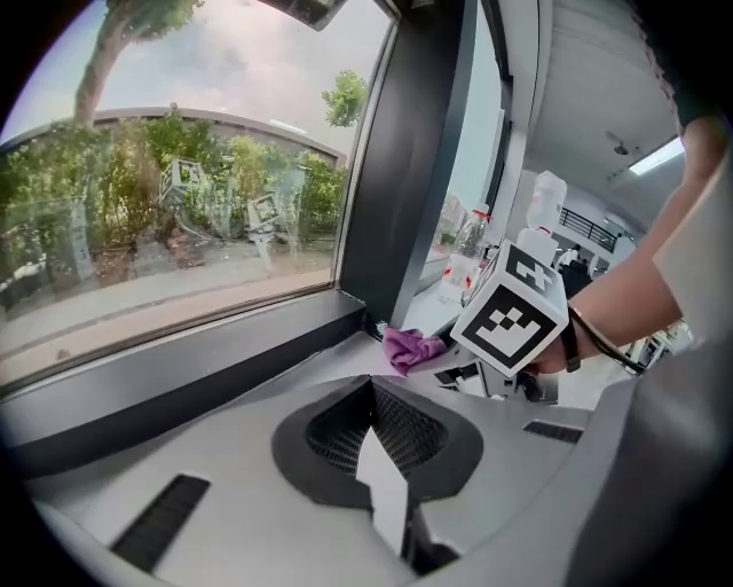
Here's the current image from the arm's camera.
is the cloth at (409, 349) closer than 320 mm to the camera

yes

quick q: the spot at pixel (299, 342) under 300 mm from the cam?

yes

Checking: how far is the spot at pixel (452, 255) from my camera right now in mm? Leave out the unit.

473

